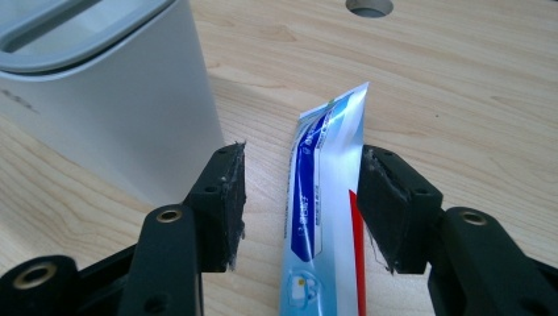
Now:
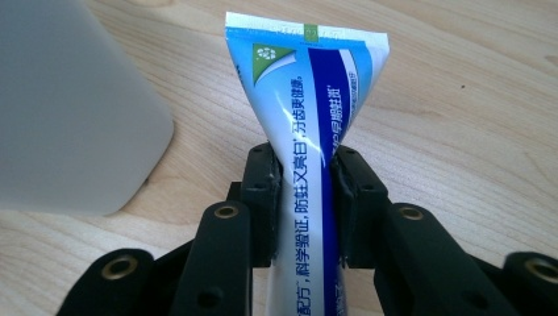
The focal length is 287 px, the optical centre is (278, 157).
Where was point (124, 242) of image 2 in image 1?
hidden
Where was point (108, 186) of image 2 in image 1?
[184, 175]
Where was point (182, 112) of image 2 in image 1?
[229, 135]
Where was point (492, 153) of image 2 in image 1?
[466, 158]
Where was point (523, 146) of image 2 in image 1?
[487, 154]
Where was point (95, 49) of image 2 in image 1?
[204, 70]
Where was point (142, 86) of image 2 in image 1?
[216, 104]
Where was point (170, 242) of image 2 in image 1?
hidden
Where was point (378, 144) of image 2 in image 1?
hidden
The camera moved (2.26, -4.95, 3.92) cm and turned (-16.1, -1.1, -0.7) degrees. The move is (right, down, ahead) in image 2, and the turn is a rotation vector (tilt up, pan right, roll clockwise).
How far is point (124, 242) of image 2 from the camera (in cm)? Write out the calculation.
Same point in image 1: hidden, so can't triangulate
Depth ~ 14.2 cm
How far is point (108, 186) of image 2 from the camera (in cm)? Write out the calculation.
Same point in image 1: (184, 175)
Lens distortion: small
Corrected for the turn = (184, 175) rotated by (16.1, 1.1, 0.7) degrees = (188, 92)
Parallax in y = 92 - 186 = -94 px
Pixels from centre = 92 - 157 = -65 px
Depth = (focal length * move down - pixels from centre * move ahead) / parallax = (287 * (-4.95) - (-65) * 3.92) / (-94) = (-1420.65 - (-254.8)) / (-94) = -1165.85 / (-94) = 12.4 cm
